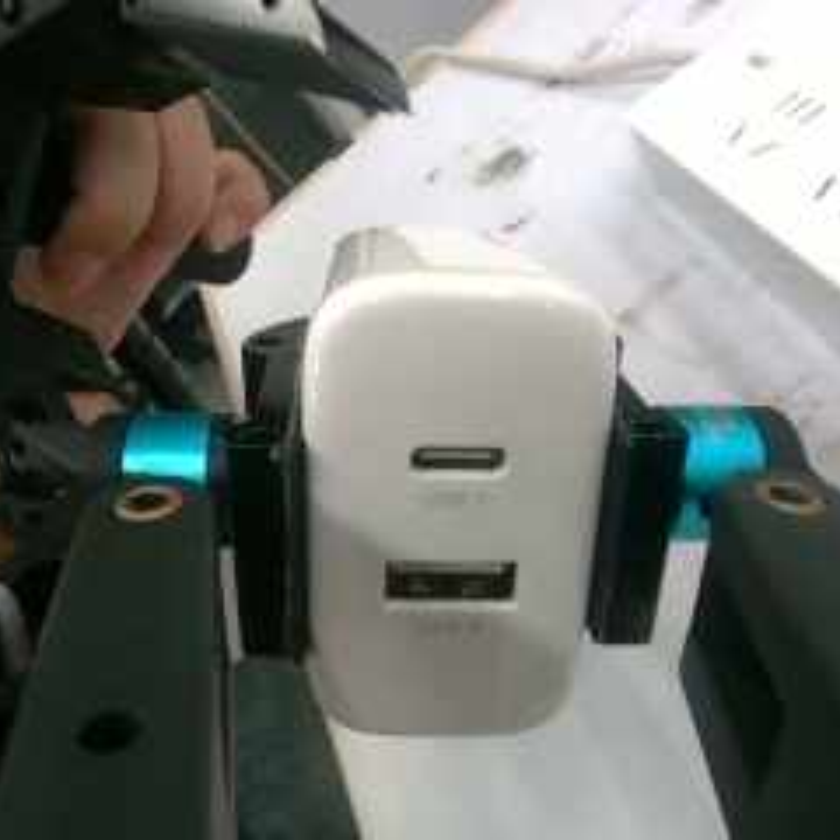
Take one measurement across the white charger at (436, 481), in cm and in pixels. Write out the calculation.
Real size ≈ 3.1 cm
Endpoints: (309, 481), (600, 481)
Size in pixels = 600 − 309 = 291 px
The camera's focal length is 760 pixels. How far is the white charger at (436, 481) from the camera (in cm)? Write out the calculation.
Distance from the camera = focal length × real size / size in pixels = 760 × 3.1 / 291 = 8.1 cm
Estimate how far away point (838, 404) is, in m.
0.178
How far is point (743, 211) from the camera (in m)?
0.195
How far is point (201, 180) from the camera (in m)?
0.185
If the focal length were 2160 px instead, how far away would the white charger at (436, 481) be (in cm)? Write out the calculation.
Distance from the camera = focal length × real size / size in pixels = 2160 × 3.1 / 291 = 23.0 cm
